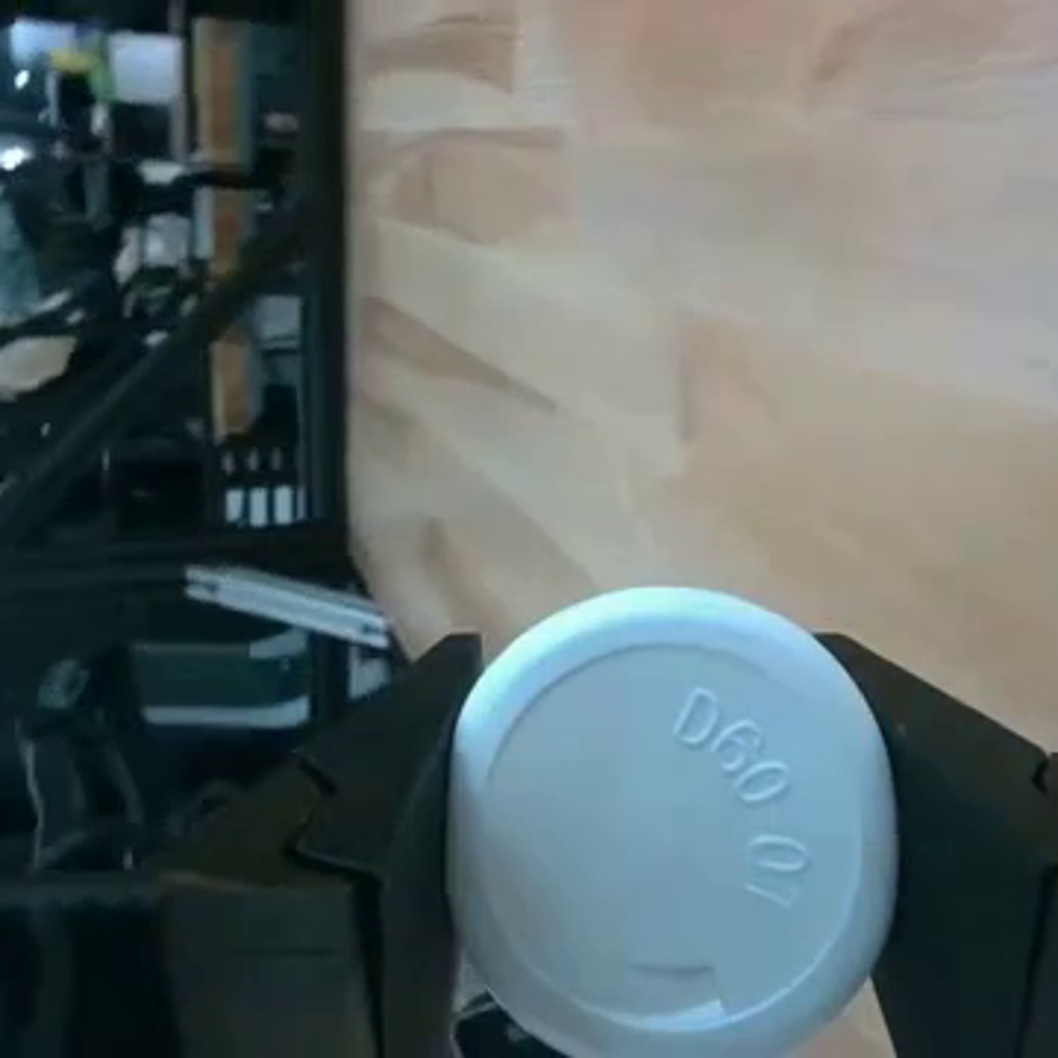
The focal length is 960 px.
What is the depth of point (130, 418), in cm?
58.3
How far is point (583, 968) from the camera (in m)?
0.080
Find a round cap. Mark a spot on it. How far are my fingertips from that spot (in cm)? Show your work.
Where the fingertips would meet: at (666, 688), depth ≈ 10.9 cm
Round cap: at (674, 821), depth ≈ 8.0 cm
Ahead = object depth − fingertip depth = 8.0 − 10.9 = -2.9 cm
Right of the fingertips ≈ -0.2 cm
Down from the fingertips ≈ 0.6 cm
Total distance = √(ahead² + right² + down²) = √((-2.9)² + (-0.2)² + 0.6²) = 3.0 cm
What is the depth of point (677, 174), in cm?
24.1
